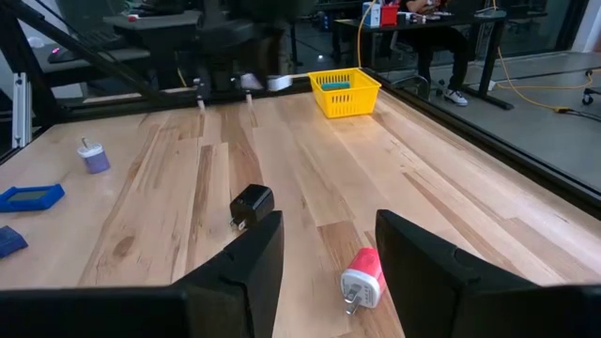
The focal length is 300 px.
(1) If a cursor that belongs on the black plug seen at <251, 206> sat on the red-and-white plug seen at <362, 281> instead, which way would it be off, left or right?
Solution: right
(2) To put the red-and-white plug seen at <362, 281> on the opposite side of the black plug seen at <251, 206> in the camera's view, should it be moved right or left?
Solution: left
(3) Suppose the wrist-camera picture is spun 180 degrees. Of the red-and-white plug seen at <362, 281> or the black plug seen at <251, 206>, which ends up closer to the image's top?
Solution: the red-and-white plug
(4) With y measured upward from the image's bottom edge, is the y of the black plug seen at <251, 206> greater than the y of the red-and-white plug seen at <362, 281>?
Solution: yes
